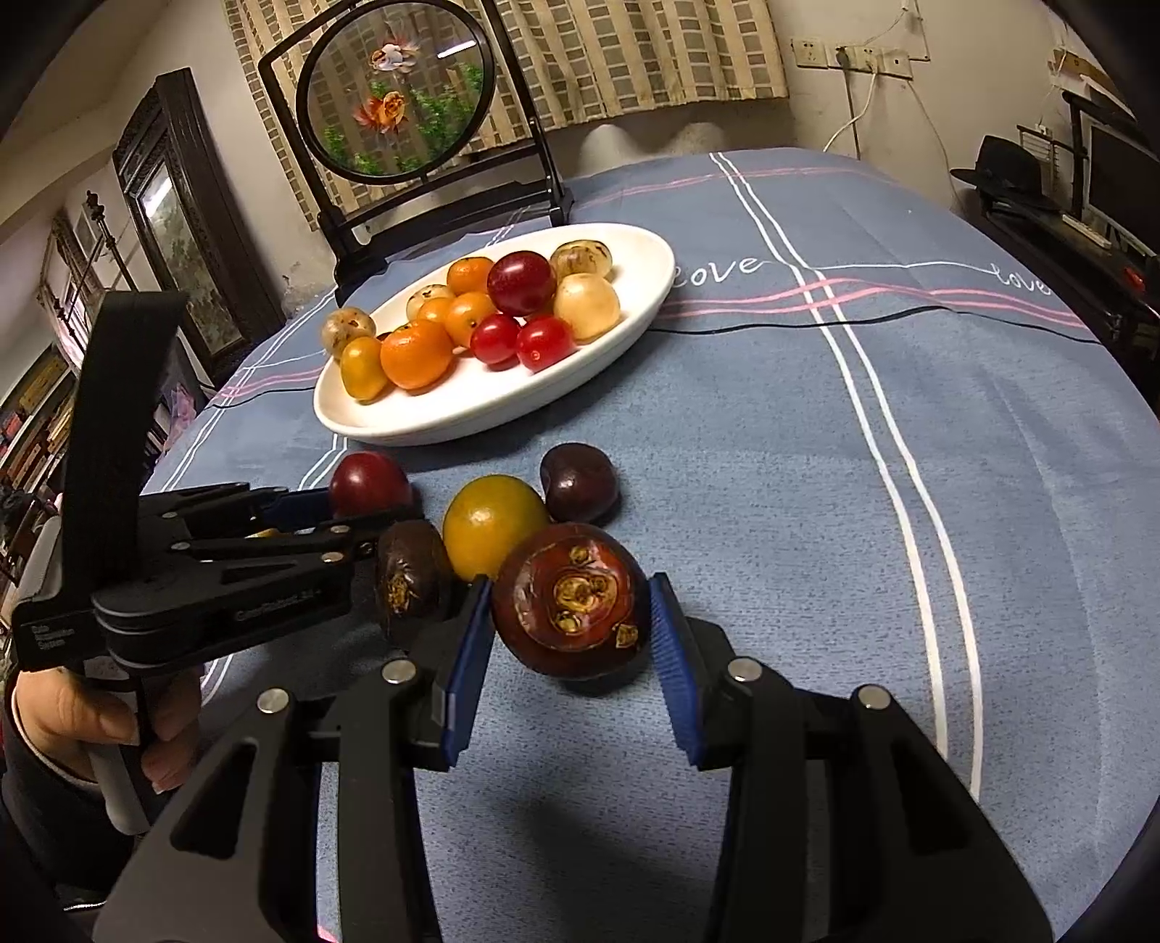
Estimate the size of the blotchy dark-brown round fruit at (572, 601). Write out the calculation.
True size: about 3.9 cm
Edges: (492, 601), (648, 601)
Size in pixels = 648 - 492 = 156 px
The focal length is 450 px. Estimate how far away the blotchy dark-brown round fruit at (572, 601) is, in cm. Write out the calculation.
Distance from the camera = focal length * true size / size in pixels = 450 * 3.9 / 156 = 11.2 cm
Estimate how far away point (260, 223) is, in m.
1.171
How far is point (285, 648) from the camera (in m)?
0.165
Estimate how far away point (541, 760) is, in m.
0.111
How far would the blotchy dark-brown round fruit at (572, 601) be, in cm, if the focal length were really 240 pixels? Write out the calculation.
Distance from the camera = focal length * true size / size in pixels = 240 * 3.9 / 156 = 6.0 cm
